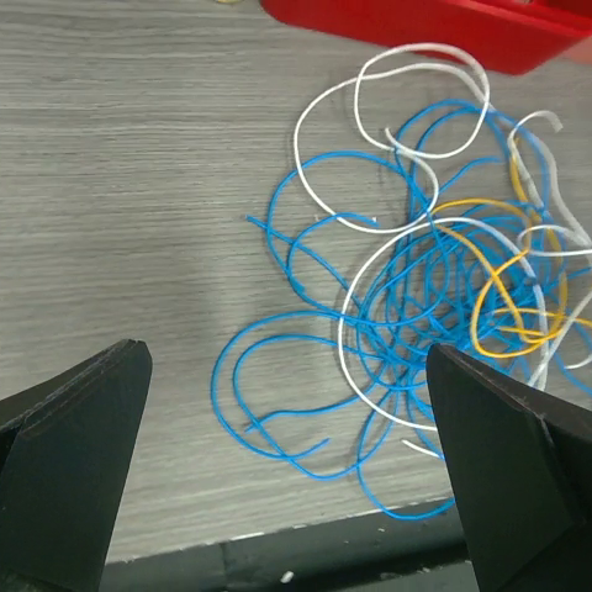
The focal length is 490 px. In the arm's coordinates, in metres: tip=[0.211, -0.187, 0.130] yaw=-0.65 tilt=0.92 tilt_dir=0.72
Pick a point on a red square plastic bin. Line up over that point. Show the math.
Red square plastic bin: pixel (512, 36)
Spot straight below the gripper: (233, 335)
Offset right in the image: about 0.139 m
Offset up in the image: about 0.159 m
Image right, in the arm's axes = (cos(yaw), sin(yaw)) = (cos(-0.65), sin(-0.65)) = (0.796, -0.605)
Image up, in the arm's axes = (-sin(yaw), cos(yaw)) = (0.605, 0.796)
Move = offset right * image right + offset up * image up = 0.139 * (0.796, -0.605) + 0.159 * (0.605, 0.796) = (0.207, 0.042) m
Target = tip + move = (0.211, -0.187) + (0.207, 0.042) = (0.418, -0.145) m
Distance to move = sqrt(0.207^2 + 0.042^2) = 0.211 m
Lined up to begin with (within 0.02 m)? 0.211 >= 0.02, so no
